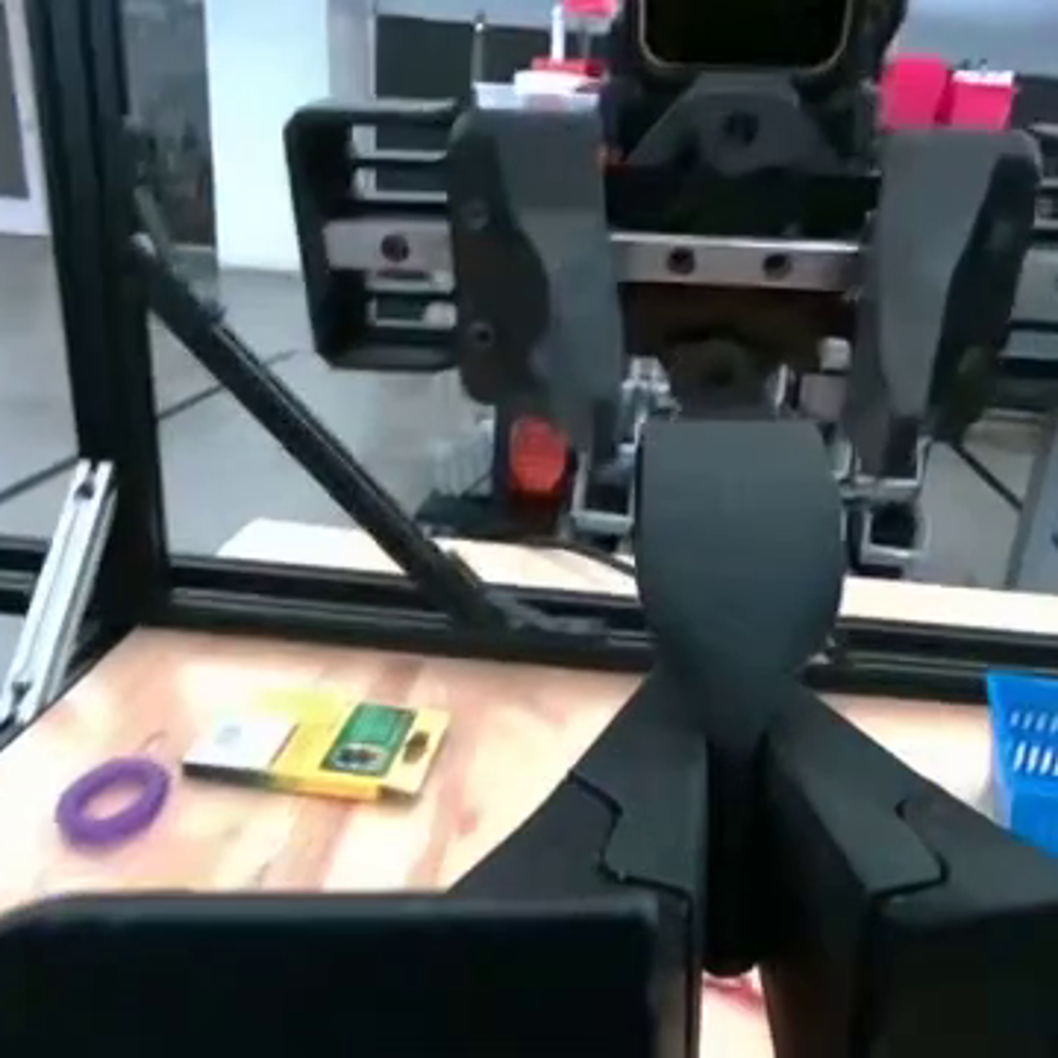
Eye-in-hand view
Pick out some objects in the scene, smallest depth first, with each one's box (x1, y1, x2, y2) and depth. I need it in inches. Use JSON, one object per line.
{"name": "purple ring", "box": [56, 755, 170, 846], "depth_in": 17.8}
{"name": "yellow package", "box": [182, 691, 450, 799], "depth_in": 19.0}

